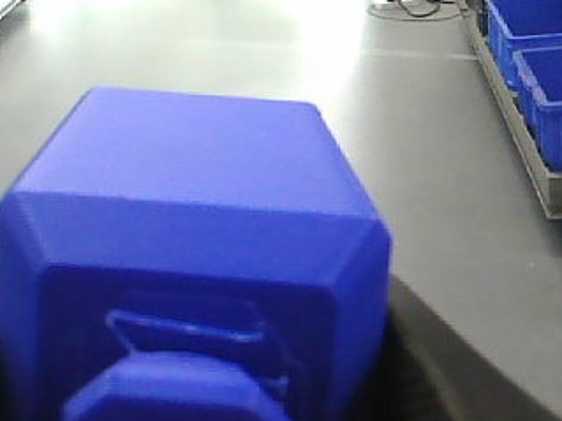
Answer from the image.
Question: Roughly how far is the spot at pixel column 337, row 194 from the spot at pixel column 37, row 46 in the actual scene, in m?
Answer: 3.286 m

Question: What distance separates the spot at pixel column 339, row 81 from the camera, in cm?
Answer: 299.8 cm

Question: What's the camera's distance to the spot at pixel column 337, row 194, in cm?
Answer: 10.2 cm

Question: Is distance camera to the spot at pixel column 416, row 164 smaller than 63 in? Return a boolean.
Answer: False

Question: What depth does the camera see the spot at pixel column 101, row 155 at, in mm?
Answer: 107 mm

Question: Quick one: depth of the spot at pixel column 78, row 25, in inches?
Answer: 134.8 in

